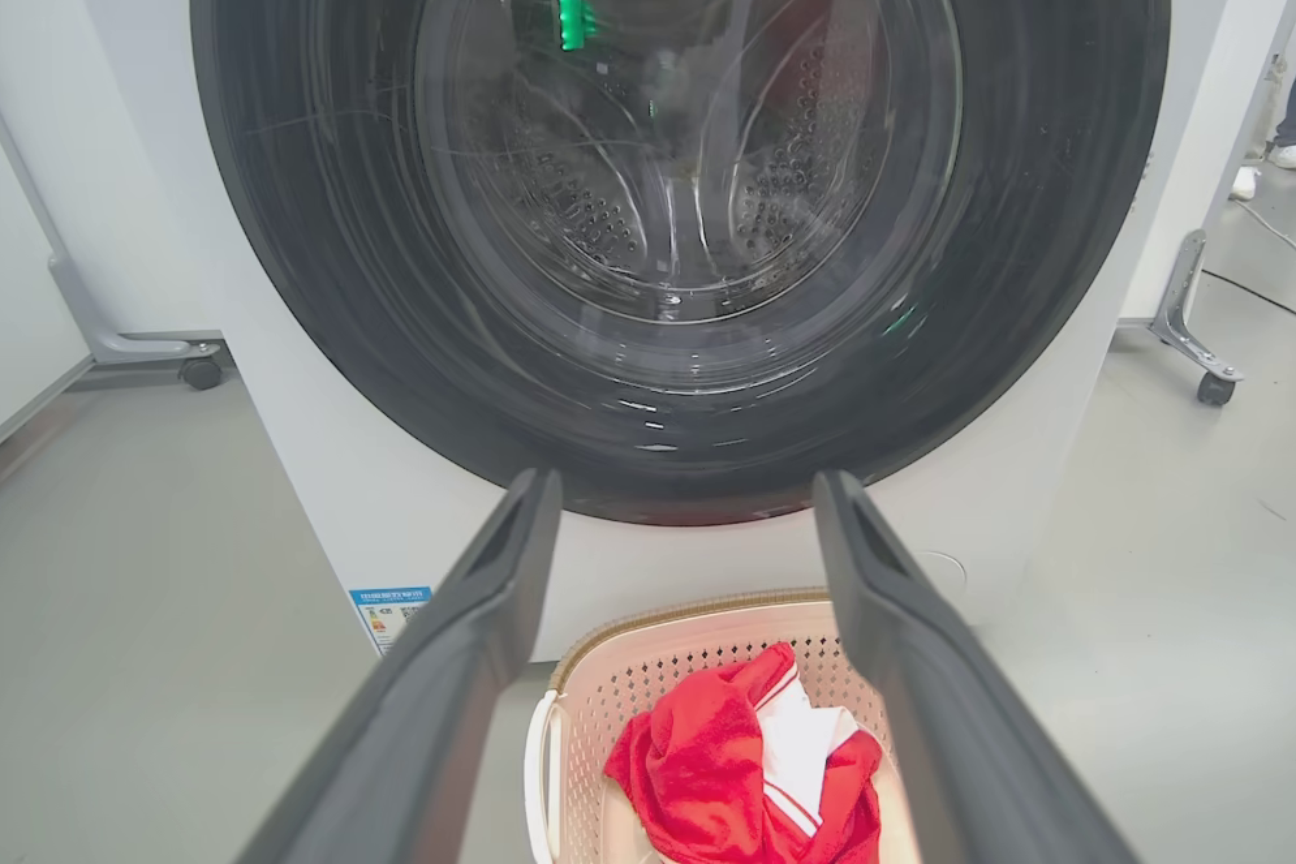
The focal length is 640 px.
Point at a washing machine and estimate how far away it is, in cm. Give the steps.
Position in the image: (650, 194)
Opposite edges: (209, 291), (1123, 291)
Size in the image = 1123 - 209 = 914 px
True size ~ 50.6 cm
Distance = focal length * true size / size in the image = 640 * 50.6 / 914 = 35.4 cm
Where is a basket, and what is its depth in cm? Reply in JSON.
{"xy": [644, 650], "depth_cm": 43.0}
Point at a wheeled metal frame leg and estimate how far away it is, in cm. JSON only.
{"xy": [1223, 377], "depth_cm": 86.9}
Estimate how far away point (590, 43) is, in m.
0.30
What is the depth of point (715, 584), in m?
0.49
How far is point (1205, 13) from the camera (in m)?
0.28
